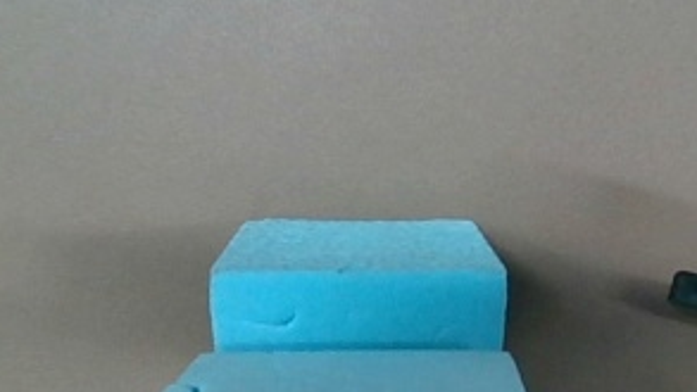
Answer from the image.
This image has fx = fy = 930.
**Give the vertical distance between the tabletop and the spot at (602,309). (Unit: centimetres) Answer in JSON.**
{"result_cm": 0.0}

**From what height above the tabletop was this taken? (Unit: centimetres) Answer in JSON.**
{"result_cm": 23.4}

